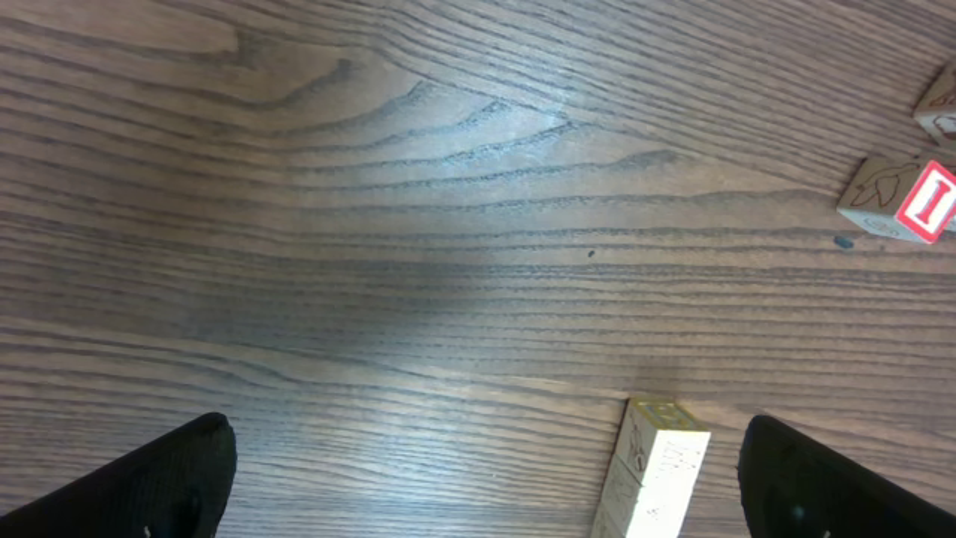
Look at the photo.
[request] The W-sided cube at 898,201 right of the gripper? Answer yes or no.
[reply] Yes.
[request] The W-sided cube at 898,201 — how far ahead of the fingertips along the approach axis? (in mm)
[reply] 141 mm.
